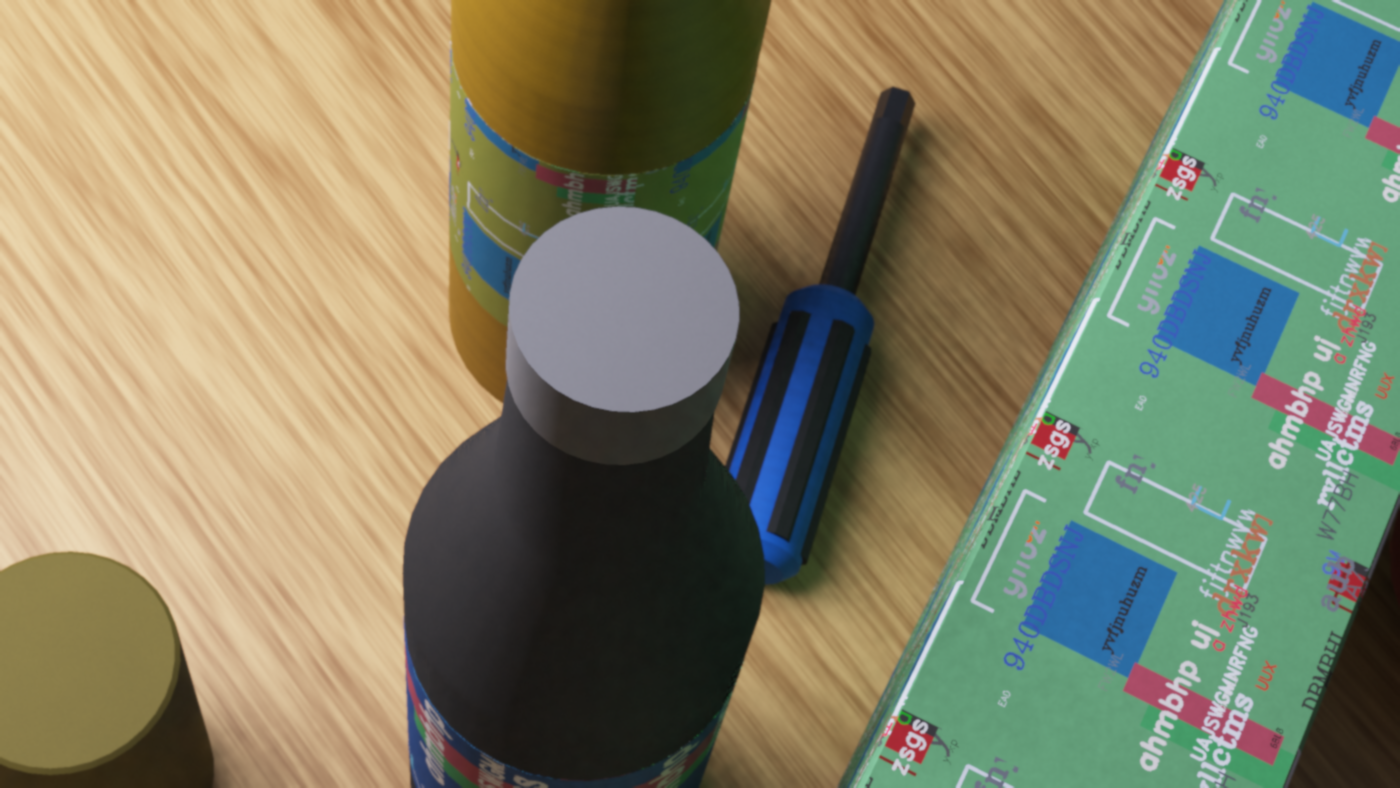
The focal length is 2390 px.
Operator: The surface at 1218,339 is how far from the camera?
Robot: Looks like 36.4 centimetres.
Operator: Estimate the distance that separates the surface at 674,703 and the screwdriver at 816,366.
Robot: roughly 17.4 centimetres
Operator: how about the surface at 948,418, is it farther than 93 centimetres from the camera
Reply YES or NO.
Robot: NO
